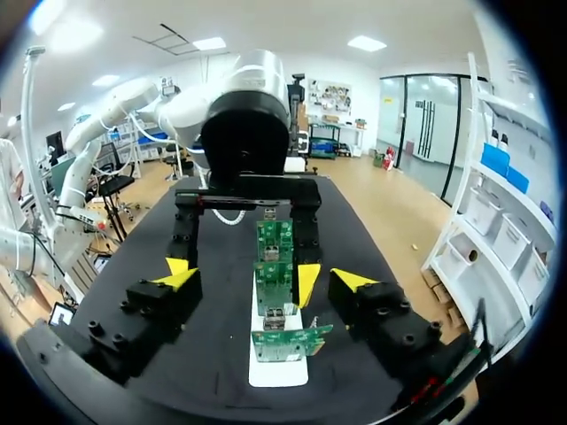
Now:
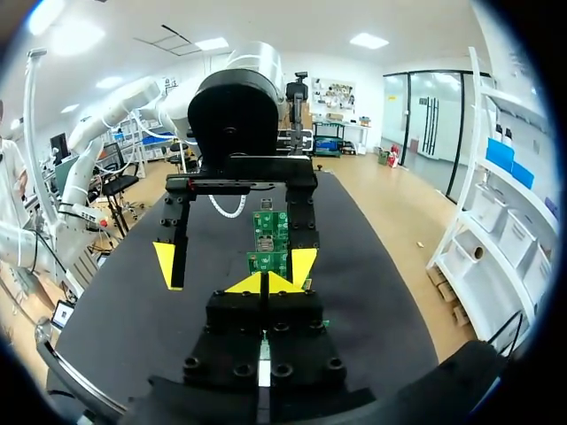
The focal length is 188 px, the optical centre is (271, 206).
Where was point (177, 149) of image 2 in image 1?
[173, 149]
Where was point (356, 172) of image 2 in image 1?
[351, 174]
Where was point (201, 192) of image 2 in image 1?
[209, 207]
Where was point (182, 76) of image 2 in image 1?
[178, 76]
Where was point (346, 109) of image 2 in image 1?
[342, 111]
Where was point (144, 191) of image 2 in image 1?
[140, 192]
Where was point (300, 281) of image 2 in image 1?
[306, 294]
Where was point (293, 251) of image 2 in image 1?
[300, 266]
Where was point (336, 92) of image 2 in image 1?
[332, 94]
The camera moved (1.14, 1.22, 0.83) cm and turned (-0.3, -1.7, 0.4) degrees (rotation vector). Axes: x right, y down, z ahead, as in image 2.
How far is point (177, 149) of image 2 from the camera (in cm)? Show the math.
Same point in image 1: (173, 149)
Lens distortion: too large to triangulate
Estimated depth ~ 222.3 cm
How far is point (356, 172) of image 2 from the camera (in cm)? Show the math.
Same point in image 1: (351, 174)
Lens distortion: too large to triangulate
Estimated depth ~ 295.7 cm
